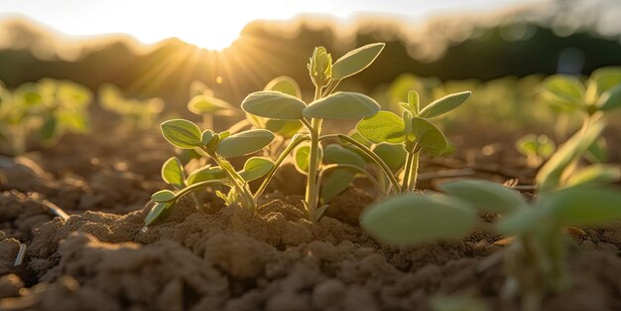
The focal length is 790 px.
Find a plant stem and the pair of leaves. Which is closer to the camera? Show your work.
Plant stem: at (312, 169), depth: about 54.6 cm
Pair of leaves: at (313, 110), depth: about 46.0 cm
Depths: 46.0 < 54.6
Answer: pair of leaves
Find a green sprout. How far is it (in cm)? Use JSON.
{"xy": [318, 108], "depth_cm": 45.8}
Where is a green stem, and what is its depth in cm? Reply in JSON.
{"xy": [370, 155], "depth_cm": 53.9}
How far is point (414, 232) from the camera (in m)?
0.37
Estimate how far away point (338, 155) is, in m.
0.60
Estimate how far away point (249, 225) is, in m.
0.53
